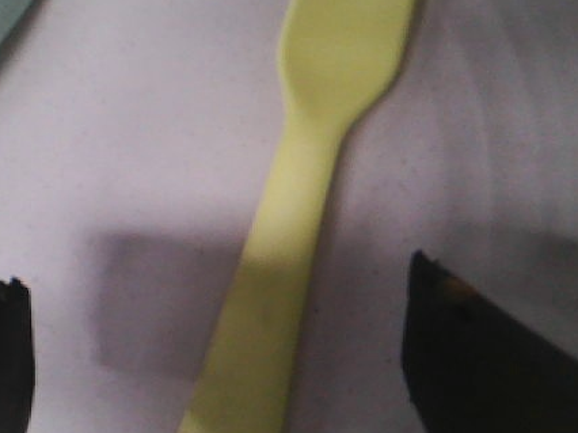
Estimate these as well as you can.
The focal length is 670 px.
Input: The plate at column 98, row 174 remains still. In the picture, must the fork at column 350, row 8 travel down or up to get to it?
Output: down
Input: answer left or right: which way must the plate at column 98, row 174 move to be horizontally centred in the image?
Output: right
Input: Would the gripper have to move left to line up with the fork at column 350, row 8?
Output: nope
